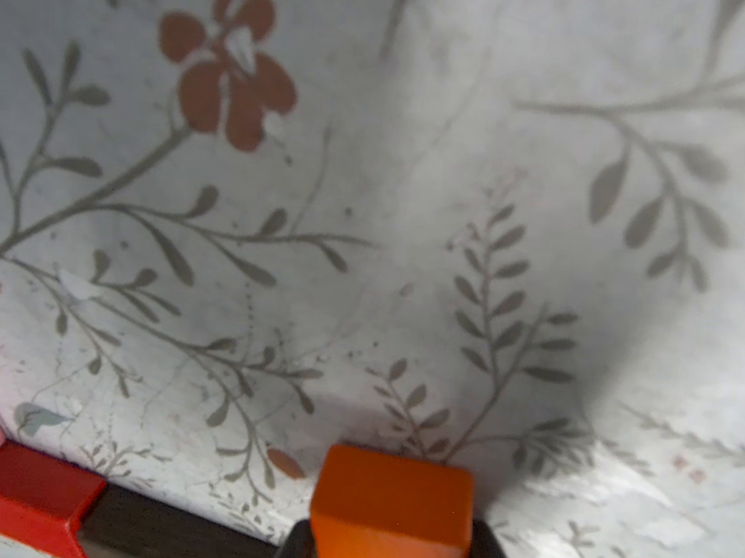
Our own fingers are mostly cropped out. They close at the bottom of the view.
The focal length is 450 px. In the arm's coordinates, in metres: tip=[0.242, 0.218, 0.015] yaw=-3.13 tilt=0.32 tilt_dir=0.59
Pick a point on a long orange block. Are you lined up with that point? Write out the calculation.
Long orange block: at (391, 546)
Spot straight below the gripper: (404, 537)
Error right in the image ≈ 0.000 m
Error up in the image ≈ 0.011 m
Image right, in the arm's axes = (cos(yaw), sin(yaw)) = (cos(-3.13), sin(-3.13)) = (-1.000, -0.012)
Image up, in the arm's axes = (-sin(yaw), cos(yaw)) = (0.012, -1.000)
Move = error right × image right + error up × image up = 0.000 × (-1.000, -0.012) + 0.011 × (0.012, -1.000) = (0.000, -0.011) m
New position = tip + move = (0.242, 0.218) + (0.000, -0.011) = (0.242, 0.207) m
Distance to move = √(0.000² + (-0.011)²) = 0.011 m
Lined up (within 0.02 m)? 0.011 < 0.02, so yes
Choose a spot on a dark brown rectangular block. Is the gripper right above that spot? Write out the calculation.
Dark brown rectangular block: at (174, 554)
Spot straight below the gripper: (404, 537)
Error right in the image ≈ -0.064 m
Error up in the image ≈ -0.036 m
Image right, in the arm's axes = (cos(yaw), sin(yaw)) = (cos(-3.13), sin(-3.13)) = (-1.000, -0.012)
Image up, in the arm's axes = (-sin(yaw), cos(yaw)) = (0.012, -1.000)
Move = error right × image right + error up × image up = -0.064 × (-1.000, -0.012) + (-0.036) × (0.012, -1.000) = (0.064, 0.037) m
New position = tip + move = (0.242, 0.218) + (0.064, 0.037) = (0.306, 0.255) m
Distance to move = √(0.064² + 0.037²) = 0.074 m
Lined up (within 0.02 m)? 0.074 ≥ 0.02, so no
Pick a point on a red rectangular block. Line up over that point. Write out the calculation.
Red rectangular block: at (7, 499)
Spot straight below the gripper: (404, 537)
Error right in the image ≈ -0.114 m
Error up in the image ≈ -0.027 m, after correcting for the viewing angle (in raw pixels, the point is above the landing spot)
Image right, in the arm's axes = (cos(yaw), sin(yaw)) = (cos(-3.13), sin(-3.13)) = (-1.000, -0.012)
Image up, in the arm's axes = (-sin(yaw), cos(yaw)) = (0.012, -1.000)
Move = error right × image right + error up × image up = -0.114 × (-1.000, -0.012) + (-0.027) × (0.012, -1.000) = (0.114, 0.028) m
New position = tip + move = (0.242, 0.218) + (0.114, 0.028) = (0.356, 0.246) m
Distance to move = √(0.114² + 0.028²) = 0.117 m
Lined up to begin with (within 0.02 m)? 0.117 ≥ 0.02, so no
